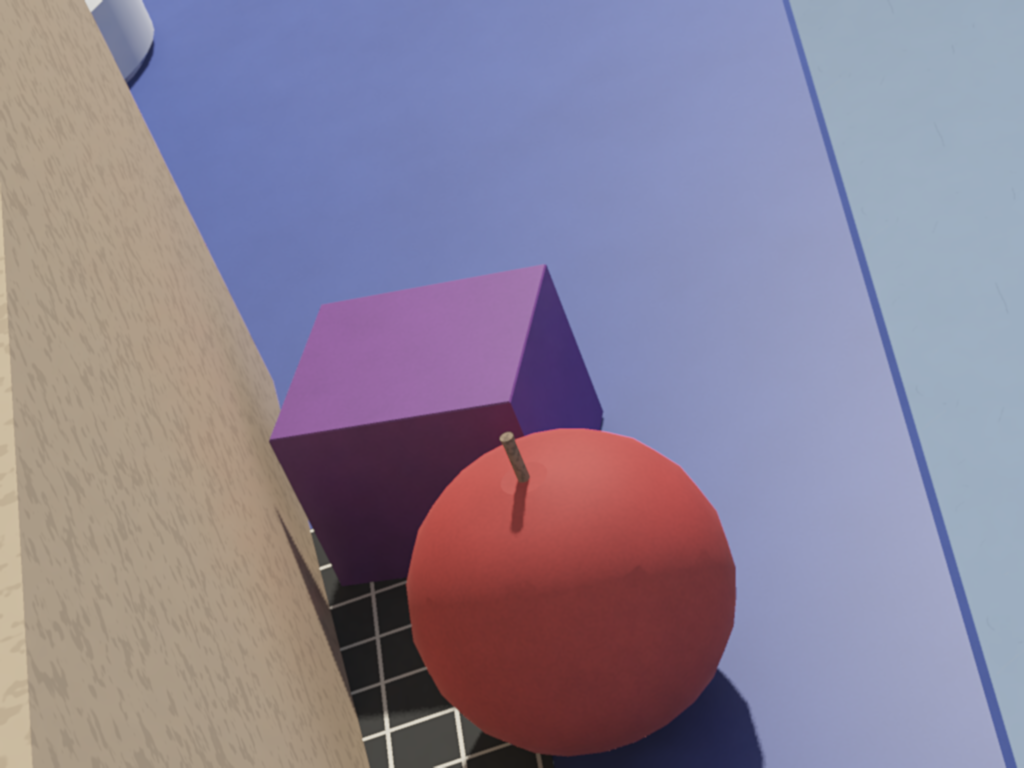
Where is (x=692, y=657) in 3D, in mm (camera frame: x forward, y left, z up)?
(396, -33, -50)

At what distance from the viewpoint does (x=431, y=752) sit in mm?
438

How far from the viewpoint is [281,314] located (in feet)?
1.950

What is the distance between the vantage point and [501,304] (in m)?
0.477

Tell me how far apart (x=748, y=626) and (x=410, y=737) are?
0.238 feet

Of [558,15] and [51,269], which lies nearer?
[51,269]

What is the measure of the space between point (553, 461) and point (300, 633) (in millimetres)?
63

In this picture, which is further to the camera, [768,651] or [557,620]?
[768,651]

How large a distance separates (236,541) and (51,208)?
0.077m

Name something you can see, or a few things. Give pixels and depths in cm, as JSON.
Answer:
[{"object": "block", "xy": [421, 405], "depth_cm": 45.6}]

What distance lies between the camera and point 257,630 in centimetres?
37.0

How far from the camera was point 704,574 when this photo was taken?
397 mm

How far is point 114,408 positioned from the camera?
0.323m

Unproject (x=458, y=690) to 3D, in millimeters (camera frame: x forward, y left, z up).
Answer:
(401, 10, -57)

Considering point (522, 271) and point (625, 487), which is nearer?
point (625, 487)

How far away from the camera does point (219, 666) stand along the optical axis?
0.321 metres

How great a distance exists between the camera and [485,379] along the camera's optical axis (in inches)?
17.95

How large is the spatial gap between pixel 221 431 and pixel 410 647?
69mm
